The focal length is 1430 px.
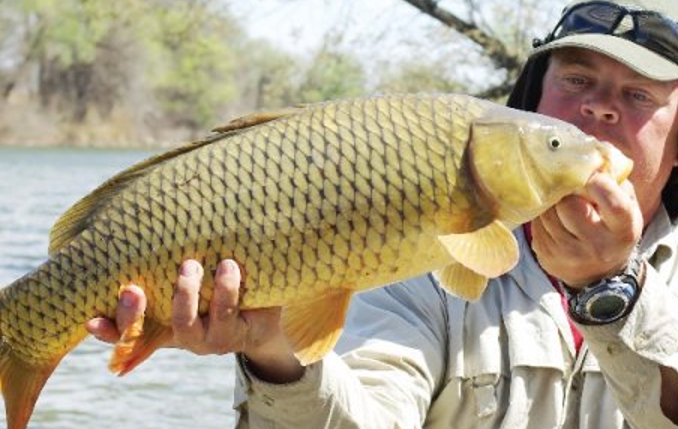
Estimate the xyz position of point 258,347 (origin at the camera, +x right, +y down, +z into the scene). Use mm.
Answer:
(-135, 224, 2405)

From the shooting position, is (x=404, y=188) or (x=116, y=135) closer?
(x=404, y=188)

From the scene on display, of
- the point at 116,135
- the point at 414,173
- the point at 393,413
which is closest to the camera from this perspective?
the point at 414,173

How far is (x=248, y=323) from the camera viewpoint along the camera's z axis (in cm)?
233

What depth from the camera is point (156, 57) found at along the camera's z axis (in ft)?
164

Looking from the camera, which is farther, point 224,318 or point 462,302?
point 462,302

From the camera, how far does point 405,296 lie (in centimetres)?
297

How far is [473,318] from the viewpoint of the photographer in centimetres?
298

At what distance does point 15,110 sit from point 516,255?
142 ft

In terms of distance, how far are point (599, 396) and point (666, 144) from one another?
58 centimetres

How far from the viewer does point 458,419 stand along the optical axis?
115 inches

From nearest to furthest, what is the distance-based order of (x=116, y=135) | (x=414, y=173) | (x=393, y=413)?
(x=414, y=173), (x=393, y=413), (x=116, y=135)

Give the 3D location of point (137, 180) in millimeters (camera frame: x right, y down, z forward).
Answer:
(-322, -54, 2277)

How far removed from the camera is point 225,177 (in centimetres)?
220

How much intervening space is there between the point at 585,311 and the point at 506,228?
1.18ft

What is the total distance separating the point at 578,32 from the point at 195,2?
8.28 meters

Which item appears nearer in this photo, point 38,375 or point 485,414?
point 38,375

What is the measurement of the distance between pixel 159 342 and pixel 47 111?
44584 mm

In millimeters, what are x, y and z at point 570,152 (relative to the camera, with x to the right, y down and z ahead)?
(357, -96, 2200)

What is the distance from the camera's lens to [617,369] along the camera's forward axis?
2559 mm

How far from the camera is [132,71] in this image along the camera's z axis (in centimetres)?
4816

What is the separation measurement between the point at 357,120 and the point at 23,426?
31.0 inches

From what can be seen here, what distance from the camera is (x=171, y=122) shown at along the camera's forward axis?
50068 millimetres
